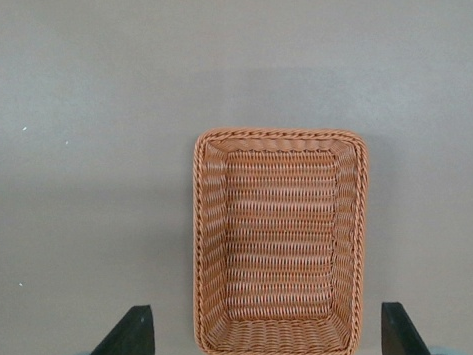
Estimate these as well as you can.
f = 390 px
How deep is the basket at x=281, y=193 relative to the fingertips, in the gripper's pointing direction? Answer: 439 mm
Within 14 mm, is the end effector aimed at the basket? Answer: No
